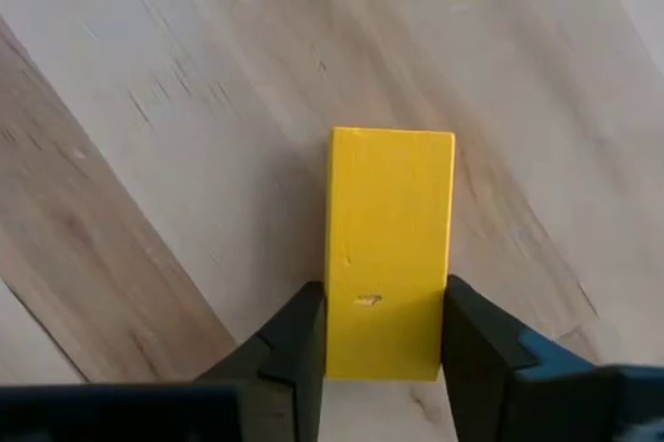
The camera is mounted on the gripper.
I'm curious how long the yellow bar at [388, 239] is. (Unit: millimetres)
57
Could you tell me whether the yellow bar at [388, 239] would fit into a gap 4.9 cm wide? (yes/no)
yes
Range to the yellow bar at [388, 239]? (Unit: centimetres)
9.2
